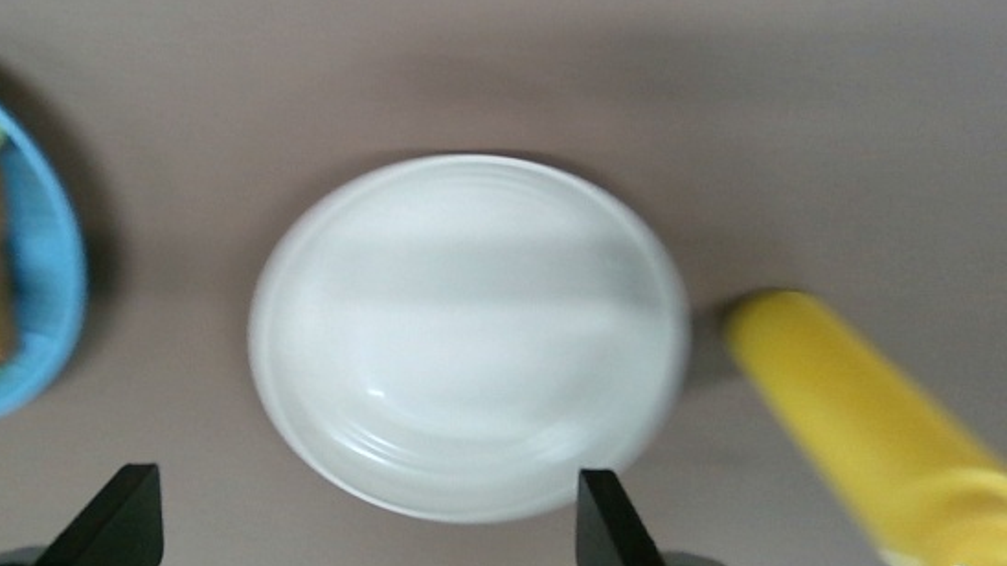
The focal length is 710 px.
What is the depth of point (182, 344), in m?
0.351
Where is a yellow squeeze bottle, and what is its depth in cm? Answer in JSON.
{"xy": [919, 482], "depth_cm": 23.8}
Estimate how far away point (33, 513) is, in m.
0.391
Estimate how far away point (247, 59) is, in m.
0.299
